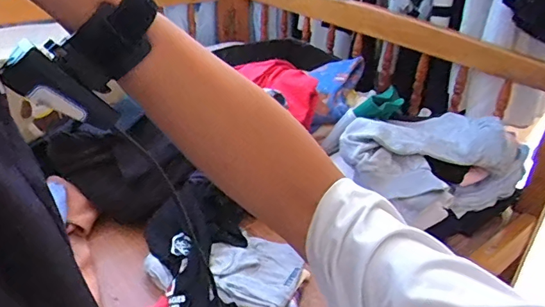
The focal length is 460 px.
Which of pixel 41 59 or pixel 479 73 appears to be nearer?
pixel 41 59

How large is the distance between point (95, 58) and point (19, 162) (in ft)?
0.39

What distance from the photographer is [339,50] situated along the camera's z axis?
4.803 ft

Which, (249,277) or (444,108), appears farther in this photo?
(444,108)

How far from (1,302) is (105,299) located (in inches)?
19.02

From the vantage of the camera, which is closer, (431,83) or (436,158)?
(436,158)

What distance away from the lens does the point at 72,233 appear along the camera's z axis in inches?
34.19

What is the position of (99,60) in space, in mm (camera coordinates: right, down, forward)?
(-106, -57, 280)

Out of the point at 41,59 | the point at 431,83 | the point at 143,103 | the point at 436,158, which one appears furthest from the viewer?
the point at 431,83

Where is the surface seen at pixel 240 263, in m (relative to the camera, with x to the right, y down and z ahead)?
(-0.055, 0.184, 0.772)

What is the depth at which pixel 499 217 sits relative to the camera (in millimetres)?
996

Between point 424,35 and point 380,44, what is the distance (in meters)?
0.20

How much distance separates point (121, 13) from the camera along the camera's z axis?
263mm

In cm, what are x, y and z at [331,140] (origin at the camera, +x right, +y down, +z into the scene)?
(13.1, -2.9, 101.6)

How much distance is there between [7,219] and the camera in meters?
0.33

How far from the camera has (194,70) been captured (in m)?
0.29

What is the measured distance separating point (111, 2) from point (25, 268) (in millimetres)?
220

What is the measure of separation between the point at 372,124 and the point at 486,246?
1.145 feet

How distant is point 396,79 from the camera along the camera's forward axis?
1.28m

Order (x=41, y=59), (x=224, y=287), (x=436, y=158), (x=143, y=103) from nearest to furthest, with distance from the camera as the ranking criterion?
(x=41, y=59)
(x=143, y=103)
(x=224, y=287)
(x=436, y=158)

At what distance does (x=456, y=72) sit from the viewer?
3.593ft

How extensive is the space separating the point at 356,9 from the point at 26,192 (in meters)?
1.10

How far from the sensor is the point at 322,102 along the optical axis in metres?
1.01
